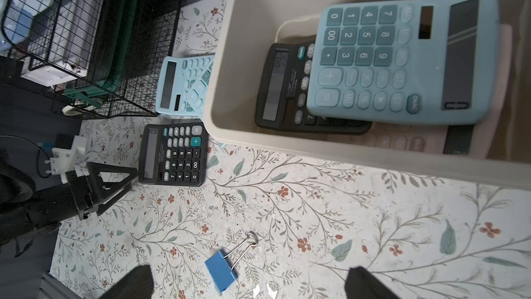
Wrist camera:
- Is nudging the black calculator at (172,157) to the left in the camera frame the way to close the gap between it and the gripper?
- No.
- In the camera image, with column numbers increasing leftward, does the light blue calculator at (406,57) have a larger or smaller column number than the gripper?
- Smaller.
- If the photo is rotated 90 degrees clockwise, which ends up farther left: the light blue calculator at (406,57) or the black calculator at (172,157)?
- The black calculator.
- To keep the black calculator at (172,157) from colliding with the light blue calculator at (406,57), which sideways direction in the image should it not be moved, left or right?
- Right.
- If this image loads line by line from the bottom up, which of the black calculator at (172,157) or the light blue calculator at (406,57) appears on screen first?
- The black calculator.
